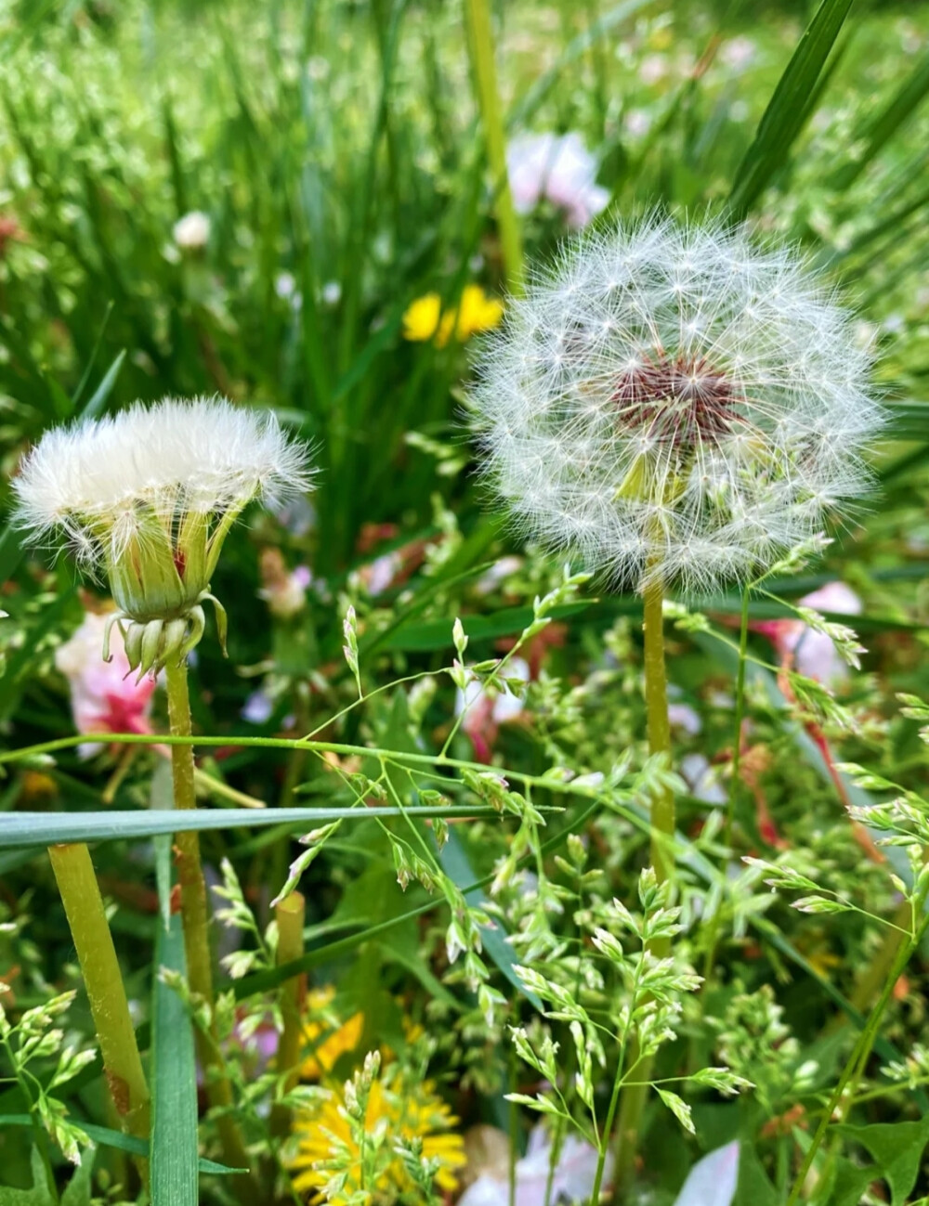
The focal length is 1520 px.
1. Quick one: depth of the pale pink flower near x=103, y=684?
about 22.2 centimetres
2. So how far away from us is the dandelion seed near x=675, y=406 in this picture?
about 16.8 centimetres
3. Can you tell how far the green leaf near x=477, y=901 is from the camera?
about 19.6 centimetres
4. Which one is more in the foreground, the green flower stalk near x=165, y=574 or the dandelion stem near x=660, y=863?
the green flower stalk
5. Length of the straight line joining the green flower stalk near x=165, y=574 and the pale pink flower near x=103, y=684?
about 7.0 centimetres
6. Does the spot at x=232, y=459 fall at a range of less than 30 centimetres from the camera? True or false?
true
